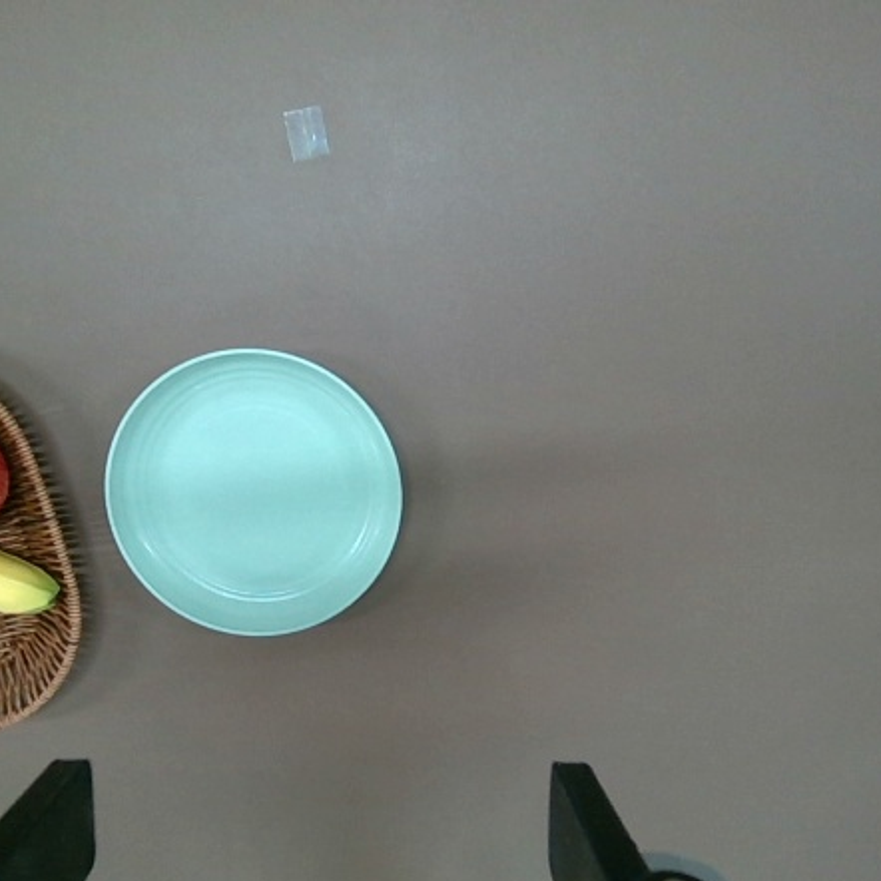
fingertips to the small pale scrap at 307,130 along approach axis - 34 centimetres.
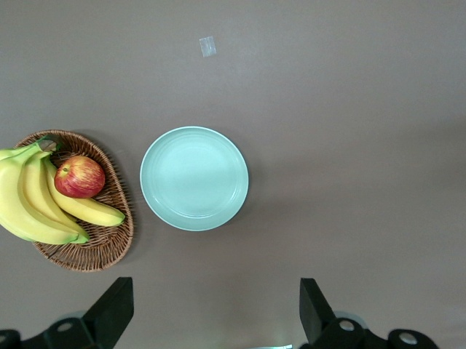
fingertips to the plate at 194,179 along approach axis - 38 centimetres.
